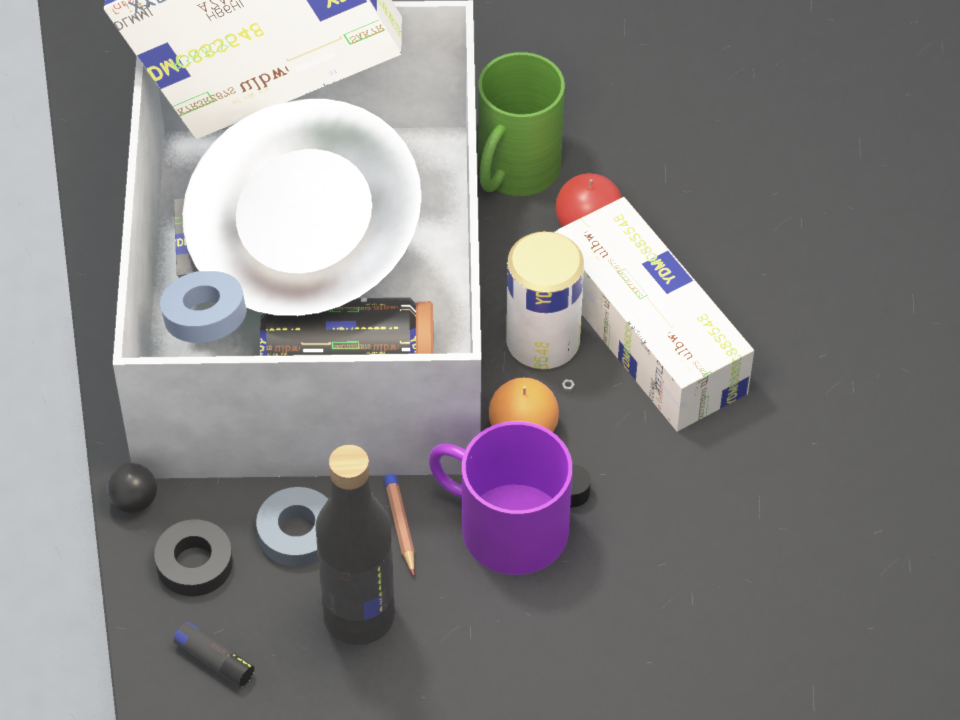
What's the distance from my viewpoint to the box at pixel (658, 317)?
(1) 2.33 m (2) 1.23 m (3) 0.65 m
(1)
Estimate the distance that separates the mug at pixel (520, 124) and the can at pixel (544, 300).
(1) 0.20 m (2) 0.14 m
(1)
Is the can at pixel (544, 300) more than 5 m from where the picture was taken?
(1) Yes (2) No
(2)
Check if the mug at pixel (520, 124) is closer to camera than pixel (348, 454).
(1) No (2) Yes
(1)
